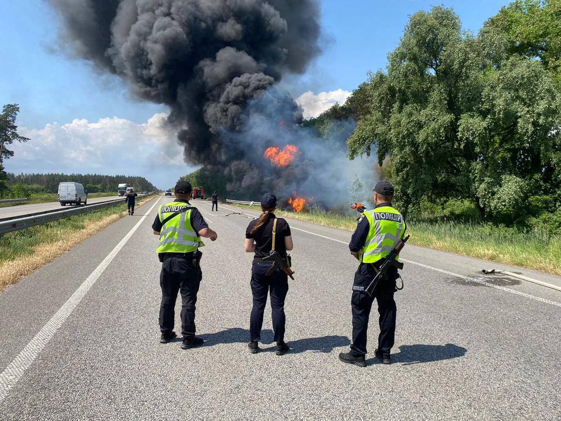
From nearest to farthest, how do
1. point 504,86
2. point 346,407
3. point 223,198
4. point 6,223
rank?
point 346,407 < point 6,223 < point 504,86 < point 223,198

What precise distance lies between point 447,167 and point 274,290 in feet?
57.1

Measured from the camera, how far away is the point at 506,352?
3.56 meters

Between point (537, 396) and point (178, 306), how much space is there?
4063 millimetres

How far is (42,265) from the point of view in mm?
7781

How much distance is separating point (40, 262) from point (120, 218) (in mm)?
14692

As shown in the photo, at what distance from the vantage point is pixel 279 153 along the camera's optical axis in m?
33.4

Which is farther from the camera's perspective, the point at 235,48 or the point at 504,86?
the point at 235,48

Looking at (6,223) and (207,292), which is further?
(6,223)

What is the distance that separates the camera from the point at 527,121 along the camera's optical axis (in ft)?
46.4

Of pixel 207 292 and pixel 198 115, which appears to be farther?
pixel 198 115

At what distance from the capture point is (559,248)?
9219 mm

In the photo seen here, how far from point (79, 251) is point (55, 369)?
7155 millimetres

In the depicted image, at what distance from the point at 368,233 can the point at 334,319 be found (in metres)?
1.51

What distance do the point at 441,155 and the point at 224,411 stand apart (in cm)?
1776

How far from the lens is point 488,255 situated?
9062 mm

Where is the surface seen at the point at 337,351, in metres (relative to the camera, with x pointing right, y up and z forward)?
(0.56, -1.37, 3.61)

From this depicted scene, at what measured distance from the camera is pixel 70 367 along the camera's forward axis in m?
3.21

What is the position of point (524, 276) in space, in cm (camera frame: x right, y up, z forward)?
(455, -122, 692)

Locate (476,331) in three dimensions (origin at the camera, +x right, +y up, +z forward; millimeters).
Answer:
(2177, -1349, 4121)

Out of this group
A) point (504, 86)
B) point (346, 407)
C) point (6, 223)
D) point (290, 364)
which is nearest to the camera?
point (346, 407)

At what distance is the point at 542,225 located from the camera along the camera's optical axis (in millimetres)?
15445

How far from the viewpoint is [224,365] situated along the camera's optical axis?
3.32 meters
